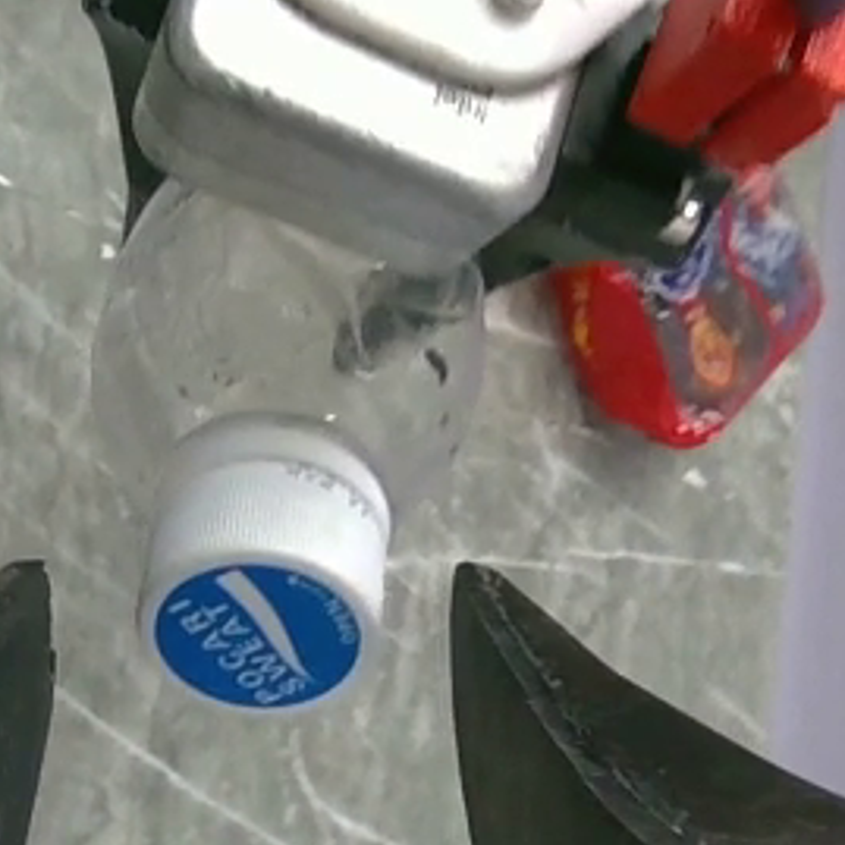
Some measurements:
<question>Compared with the red snack packet @ (x=676, y=347), does the blue-and-white cap @ (x=262, y=582) have more room between it and the photo's bottom edge? Answer in JSON.</question>
<answer>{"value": "no"}</answer>
<question>Would it be correct to say the bottle @ (x=284, y=384) sits farther from the lens than the red snack packet @ (x=676, y=347)? Answer in JSON.</question>
<answer>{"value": "no"}</answer>
<question>Pulled directly away from the camera, would the red snack packet @ (x=676, y=347) lead the way ahead of the bottle @ (x=284, y=384)? Answer in JSON.</question>
<answer>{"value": "yes"}</answer>
<question>Which arrow key, left or right, moves a cursor on this image from the red snack packet @ (x=676, y=347) toward the blue-and-white cap @ (x=262, y=582)? Answer in JSON.</question>
<answer>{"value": "left"}</answer>
<question>Which of the red snack packet @ (x=676, y=347) or the blue-and-white cap @ (x=262, y=582) could be slid left, as the camera sees it, without getting any closer to the other? Answer in JSON.</question>
<answer>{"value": "the blue-and-white cap"}</answer>
<question>Suppose two copies of the bottle @ (x=284, y=384) slid sideways at the same speed in opposite directions. Which way, left or right, is the one that exits the photo first going? Answer in JSON.</question>
<answer>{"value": "left"}</answer>
